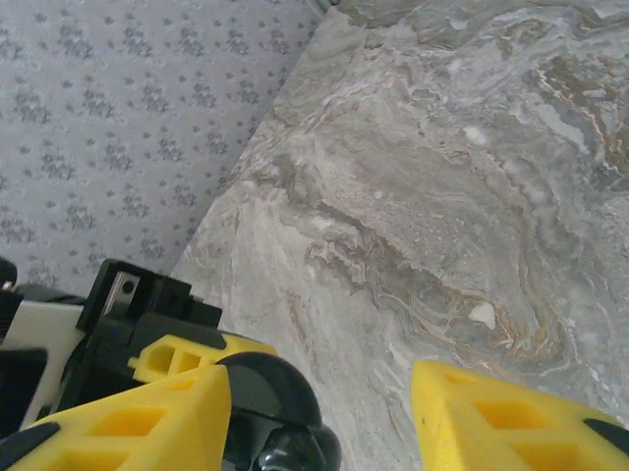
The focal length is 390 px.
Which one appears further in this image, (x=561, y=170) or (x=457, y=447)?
(x=561, y=170)

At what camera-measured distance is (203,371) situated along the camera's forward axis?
0.280 ft

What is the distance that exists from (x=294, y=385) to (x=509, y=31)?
44.1 centimetres

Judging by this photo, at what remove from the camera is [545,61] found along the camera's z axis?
0.355 m

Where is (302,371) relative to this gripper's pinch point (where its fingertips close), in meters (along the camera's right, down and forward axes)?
(-0.015, 0.103, 0.297)

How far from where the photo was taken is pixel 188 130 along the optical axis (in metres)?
0.691

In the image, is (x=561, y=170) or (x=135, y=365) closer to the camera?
(x=135, y=365)

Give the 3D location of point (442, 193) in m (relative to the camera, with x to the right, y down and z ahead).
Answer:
(0.122, -0.041, 0.369)

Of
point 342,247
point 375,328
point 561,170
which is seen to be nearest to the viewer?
point 561,170

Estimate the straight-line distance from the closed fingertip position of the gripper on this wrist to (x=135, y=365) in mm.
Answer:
93

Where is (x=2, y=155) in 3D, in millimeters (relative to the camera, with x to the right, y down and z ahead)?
(-453, -117, 550)

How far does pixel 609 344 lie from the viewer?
0.775 feet

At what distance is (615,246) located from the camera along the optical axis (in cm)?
25.6

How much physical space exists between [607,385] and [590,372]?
0.010 metres

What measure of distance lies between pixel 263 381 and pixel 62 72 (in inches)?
25.32

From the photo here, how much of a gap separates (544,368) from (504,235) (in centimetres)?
10.6

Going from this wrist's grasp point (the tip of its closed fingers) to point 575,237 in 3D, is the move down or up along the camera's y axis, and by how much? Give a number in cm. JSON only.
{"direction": "up", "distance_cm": 3.4}

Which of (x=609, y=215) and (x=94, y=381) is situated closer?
(x=94, y=381)

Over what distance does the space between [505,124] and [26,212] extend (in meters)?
0.667

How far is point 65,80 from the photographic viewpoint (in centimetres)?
56.8

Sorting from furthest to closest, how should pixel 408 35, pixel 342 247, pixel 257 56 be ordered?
1. pixel 257 56
2. pixel 408 35
3. pixel 342 247

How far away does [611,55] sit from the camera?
31.6 centimetres

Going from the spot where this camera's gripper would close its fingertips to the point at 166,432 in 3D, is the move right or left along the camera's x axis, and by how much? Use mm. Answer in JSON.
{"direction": "left", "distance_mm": 25}

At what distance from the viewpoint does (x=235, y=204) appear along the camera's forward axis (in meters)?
0.636

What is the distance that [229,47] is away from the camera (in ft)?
2.270

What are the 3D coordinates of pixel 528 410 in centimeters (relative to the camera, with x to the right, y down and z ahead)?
(3.9, 3.2, 6.9)

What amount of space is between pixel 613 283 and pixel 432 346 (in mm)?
132
